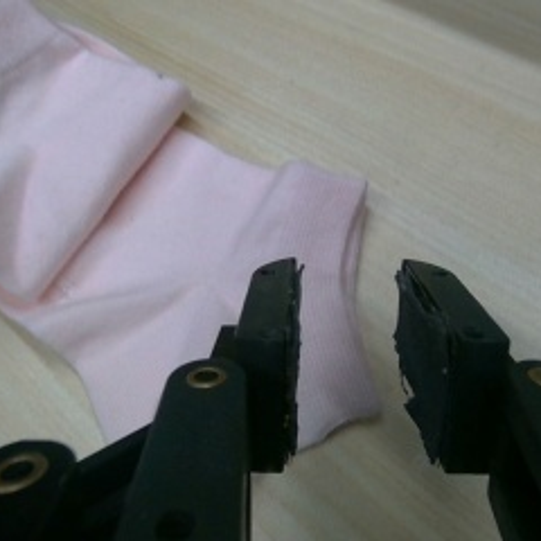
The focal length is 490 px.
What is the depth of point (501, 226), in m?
0.138
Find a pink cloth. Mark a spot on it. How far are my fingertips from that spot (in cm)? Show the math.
Where the fingertips would meet: pixel (344, 298), depth ≈ 11.2 cm
Pink cloth: pixel (16, 163), depth ≈ 14.9 cm
Forward = object depth − fingertip depth = 14.9 − 11.2 = 3.7 cm
Right of the fingertips ≈ -9.7 cm
Down from the fingertips ≈ -3.9 cm
Total distance = √(forward² + right² + down²) = √(3.7² + (-9.7)² + (-3.9)²) = 11.1 cm
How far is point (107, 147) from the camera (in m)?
0.150
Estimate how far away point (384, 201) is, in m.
0.147
